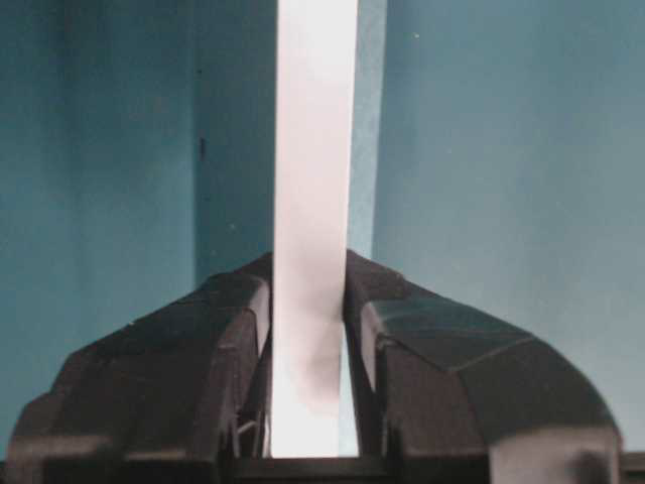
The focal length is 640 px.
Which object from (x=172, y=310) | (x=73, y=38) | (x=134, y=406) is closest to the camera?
(x=134, y=406)

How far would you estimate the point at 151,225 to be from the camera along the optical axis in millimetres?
198

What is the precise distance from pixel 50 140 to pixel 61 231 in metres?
0.028

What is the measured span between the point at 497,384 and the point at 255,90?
123 mm

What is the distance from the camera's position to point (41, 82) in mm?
186

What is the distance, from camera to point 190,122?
0.620 ft

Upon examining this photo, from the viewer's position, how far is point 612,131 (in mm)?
192

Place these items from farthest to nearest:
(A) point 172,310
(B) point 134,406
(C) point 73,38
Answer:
(C) point 73,38
(A) point 172,310
(B) point 134,406

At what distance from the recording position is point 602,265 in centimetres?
20.4

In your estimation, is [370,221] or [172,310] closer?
[172,310]

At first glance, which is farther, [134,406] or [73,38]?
[73,38]

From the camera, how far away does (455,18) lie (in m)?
0.183

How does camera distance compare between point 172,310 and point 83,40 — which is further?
point 83,40

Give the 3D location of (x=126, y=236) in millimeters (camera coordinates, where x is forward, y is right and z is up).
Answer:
(199, -57, 0)

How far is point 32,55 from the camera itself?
0.184 m

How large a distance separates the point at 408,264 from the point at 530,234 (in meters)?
0.039

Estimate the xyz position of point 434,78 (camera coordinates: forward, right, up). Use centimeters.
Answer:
(18.8, 3.6, 4.7)

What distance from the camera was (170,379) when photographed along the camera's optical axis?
89mm

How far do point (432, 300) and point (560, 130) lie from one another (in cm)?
9.6

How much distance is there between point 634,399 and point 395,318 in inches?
5.77

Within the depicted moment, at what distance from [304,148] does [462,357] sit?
4.9 centimetres

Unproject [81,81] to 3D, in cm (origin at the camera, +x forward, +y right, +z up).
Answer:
(18.6, -6.7, 4.5)

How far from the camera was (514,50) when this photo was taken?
18.6 cm
